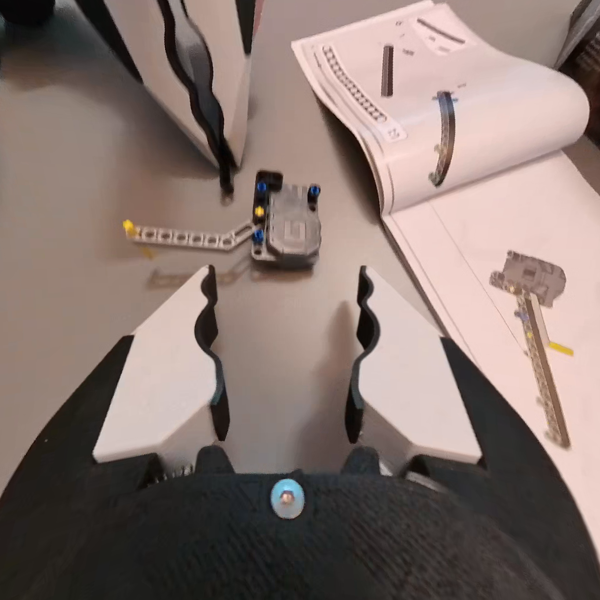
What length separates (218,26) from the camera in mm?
146

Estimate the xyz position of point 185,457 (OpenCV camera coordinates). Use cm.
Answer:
(-2.7, 3.6, 6.8)

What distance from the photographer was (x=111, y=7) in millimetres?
137

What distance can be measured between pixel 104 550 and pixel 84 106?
31.4 cm

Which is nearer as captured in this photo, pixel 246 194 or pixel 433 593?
pixel 433 593

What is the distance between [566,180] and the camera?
19.4cm

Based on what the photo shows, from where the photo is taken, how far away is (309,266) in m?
0.184

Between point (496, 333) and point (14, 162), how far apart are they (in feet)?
1.184

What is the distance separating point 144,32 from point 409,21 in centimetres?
21.8

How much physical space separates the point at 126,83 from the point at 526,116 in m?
0.297

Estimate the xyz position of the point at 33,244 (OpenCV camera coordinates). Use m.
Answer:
(-0.189, -0.039, 0.199)

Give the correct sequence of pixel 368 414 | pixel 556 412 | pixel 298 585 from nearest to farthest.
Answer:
pixel 298 585 < pixel 368 414 < pixel 556 412

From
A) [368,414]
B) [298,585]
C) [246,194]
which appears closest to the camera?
[298,585]

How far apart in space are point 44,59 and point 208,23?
229 mm

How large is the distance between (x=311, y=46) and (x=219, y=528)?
31.7 cm

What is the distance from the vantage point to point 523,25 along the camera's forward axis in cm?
23.7

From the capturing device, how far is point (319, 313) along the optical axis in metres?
0.179

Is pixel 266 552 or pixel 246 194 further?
pixel 246 194

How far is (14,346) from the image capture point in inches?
7.02

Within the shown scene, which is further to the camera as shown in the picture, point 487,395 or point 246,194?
point 246,194

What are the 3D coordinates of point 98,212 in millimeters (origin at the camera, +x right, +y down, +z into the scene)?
(-146, -64, 205)

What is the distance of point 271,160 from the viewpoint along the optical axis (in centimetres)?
21.1

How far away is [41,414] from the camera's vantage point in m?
0.167
